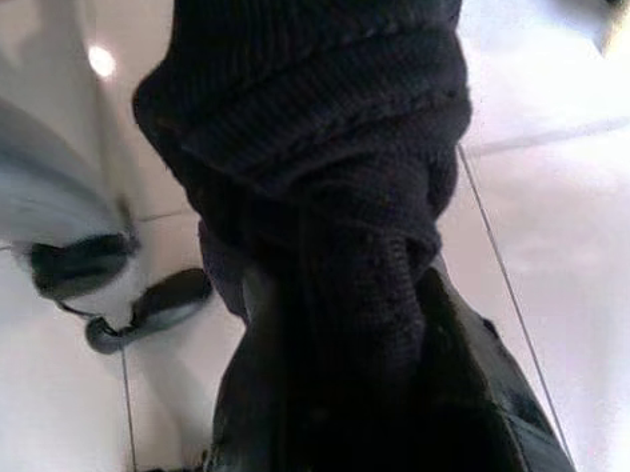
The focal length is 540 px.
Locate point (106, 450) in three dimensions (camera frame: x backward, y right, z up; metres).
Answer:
(-0.708, -0.281, -0.289)

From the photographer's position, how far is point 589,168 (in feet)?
2.78

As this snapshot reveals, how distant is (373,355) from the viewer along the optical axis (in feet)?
0.20

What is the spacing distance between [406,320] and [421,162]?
0.02 meters

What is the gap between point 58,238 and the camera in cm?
39.2

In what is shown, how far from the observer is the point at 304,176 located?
64mm

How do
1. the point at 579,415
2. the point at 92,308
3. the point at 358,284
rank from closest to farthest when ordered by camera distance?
the point at 358,284 < the point at 92,308 < the point at 579,415

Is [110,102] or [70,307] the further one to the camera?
[110,102]

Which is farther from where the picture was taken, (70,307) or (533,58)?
(533,58)

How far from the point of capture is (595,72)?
902 mm

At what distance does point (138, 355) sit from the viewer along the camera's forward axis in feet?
2.46

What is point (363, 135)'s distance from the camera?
62mm

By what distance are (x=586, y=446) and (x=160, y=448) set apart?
570mm

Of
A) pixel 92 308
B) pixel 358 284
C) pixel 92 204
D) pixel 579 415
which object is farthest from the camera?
pixel 579 415

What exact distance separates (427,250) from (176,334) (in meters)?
0.73

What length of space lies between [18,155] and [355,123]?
0.31m

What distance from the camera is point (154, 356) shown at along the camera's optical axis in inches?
29.44

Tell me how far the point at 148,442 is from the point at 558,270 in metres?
0.63

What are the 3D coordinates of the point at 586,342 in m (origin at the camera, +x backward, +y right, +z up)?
(-0.756, 0.385, -0.151)

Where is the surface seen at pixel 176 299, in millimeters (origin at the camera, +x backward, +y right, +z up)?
(-740, -192, -88)

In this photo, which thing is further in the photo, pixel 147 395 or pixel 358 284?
pixel 147 395

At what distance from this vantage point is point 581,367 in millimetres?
744
